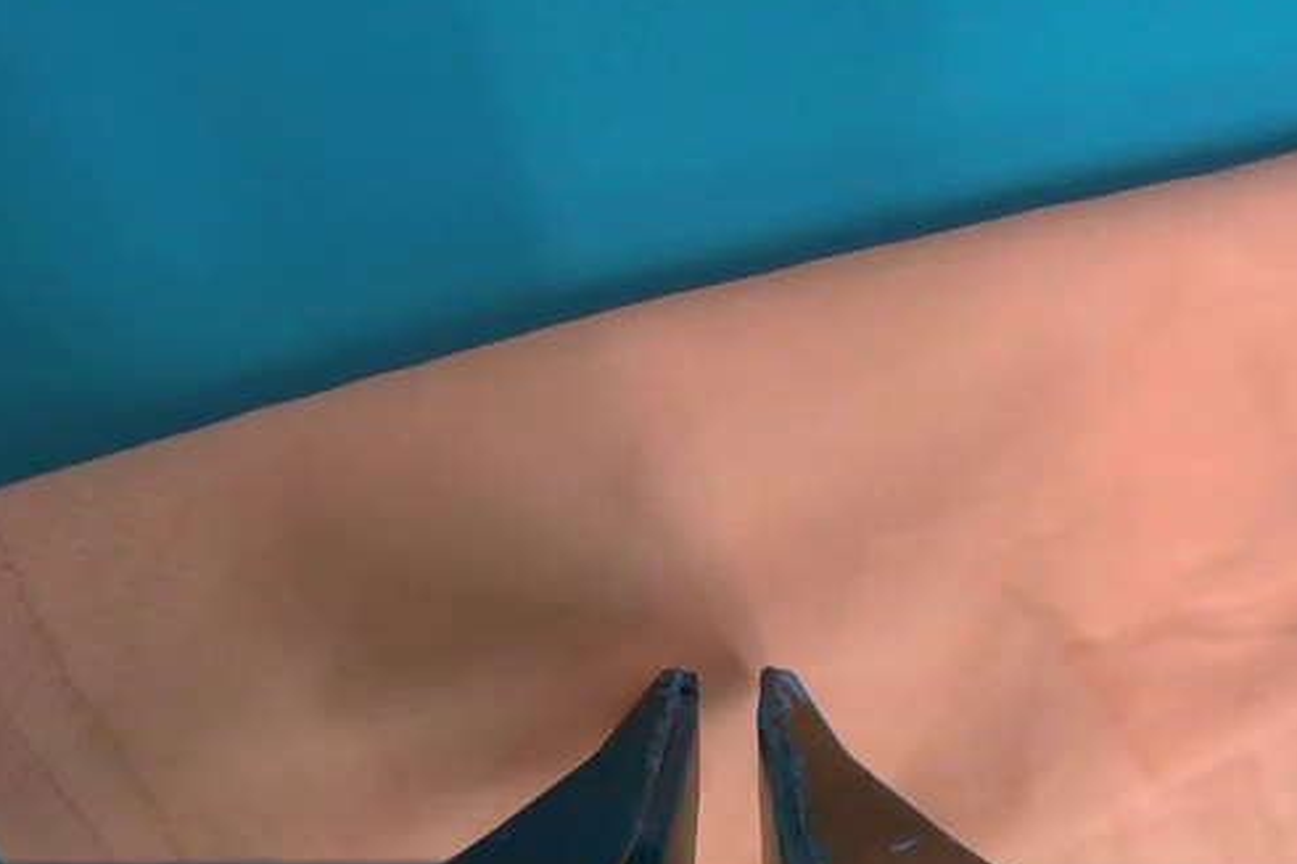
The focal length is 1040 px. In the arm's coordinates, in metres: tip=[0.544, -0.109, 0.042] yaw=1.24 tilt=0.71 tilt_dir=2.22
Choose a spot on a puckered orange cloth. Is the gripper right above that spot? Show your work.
Puckered orange cloth: at (1050, 455)
Going straight down, the gripper lands at: (695, 668)
Error right in the picture ≈ 0.067 m
Error up in the picture ≈ 0.027 m
Picture right, in the arm's axes = (cos(yaw), sin(yaw)) = (cos(1.24), sin(1.24)) = (0.325, 0.946)
Picture up, in the arm's axes = (-sin(yaw), cos(yaw)) = (-0.946, 0.325)
Move = error right × picture right + error up × picture up = 0.067 × (0.325, 0.946) + 0.027 × (-0.946, 0.325) = (-0.004, 0.072) m
New position = tip + move = (0.544, -0.109) + (-0.004, 0.072) = (0.540, -0.037) m
Distance to move = √((-0.004)² + 0.072²) = 0.072 m
Lined up (within 0.02 m)? 0.072 ≥ 0.02, so no
